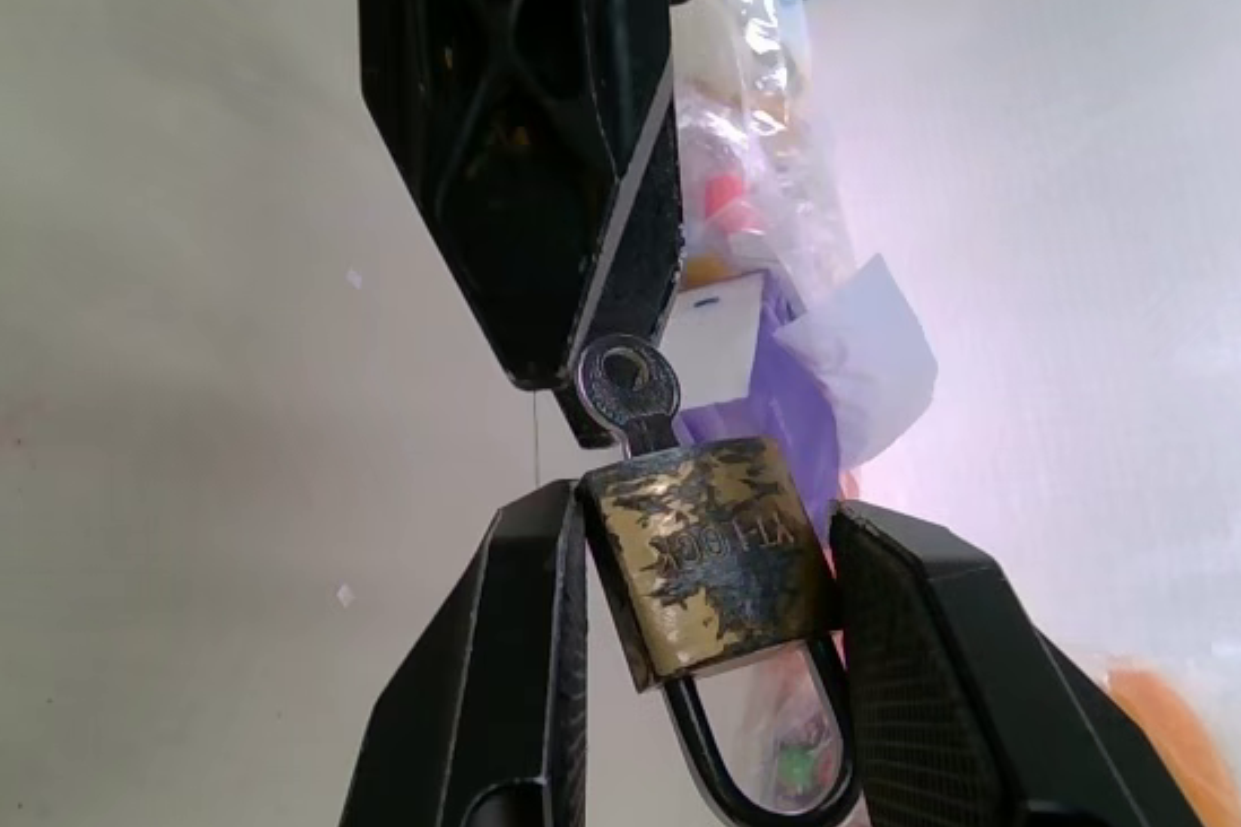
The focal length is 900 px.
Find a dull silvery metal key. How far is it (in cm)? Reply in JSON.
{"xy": [704, 538], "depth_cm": 9.6}
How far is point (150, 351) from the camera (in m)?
0.193
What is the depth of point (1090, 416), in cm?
54.4
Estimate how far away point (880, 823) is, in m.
0.081
